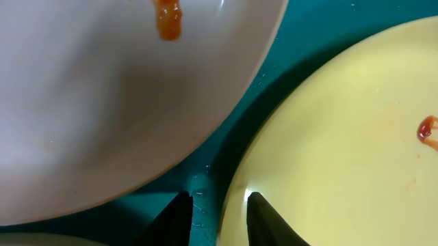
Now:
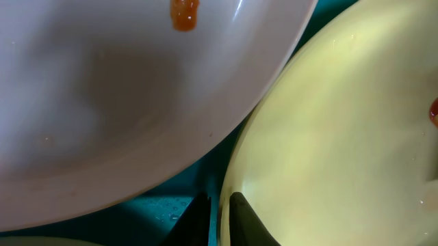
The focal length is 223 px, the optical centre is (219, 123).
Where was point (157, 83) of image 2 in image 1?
[146, 87]
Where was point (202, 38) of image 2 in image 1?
[186, 46]
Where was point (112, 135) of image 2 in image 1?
[106, 135]
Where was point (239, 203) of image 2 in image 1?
on the gripper
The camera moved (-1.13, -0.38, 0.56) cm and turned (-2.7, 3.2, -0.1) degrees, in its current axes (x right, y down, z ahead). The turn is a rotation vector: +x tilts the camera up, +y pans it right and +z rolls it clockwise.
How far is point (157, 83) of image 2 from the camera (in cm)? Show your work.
Match in image 1: (146, 87)
Lens distortion: small
Corrected for the turn = (146, 87) rotated by (2.7, -3.2, 0.1) degrees = (131, 75)
Shift in x = 131 − 157 = -26 px
Pixels from centre = 131 − 219 = -88 px
Depth = (focal length × move right − pixels from centre × move ahead) ÷ shift = (223 × (-1.13) − (-88) × 0.56) ÷ (-26) = (-251.99 − (-49.28)) ÷ (-26) = -202.71 ÷ (-26) = 7.8 cm
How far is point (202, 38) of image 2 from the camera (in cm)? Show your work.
Match in image 1: (186, 46)
Lens distortion: small
Corrected for the turn = (186, 46) rotated by (2.7, -3.2, 0.1) degrees = (173, 33)
Shift in x = 173 − 202 = -29 px
Pixels from centre = 173 − 219 = -46 px
Depth = (focal length × move right − pixels from centre × move ahead) ÷ shift = (223 × (-1.13) − (-46) × 0.56) ÷ (-29) = (-251.99 − (-25.76)) ÷ (-29) = -226.23 ÷ (-29) = 7.8 cm
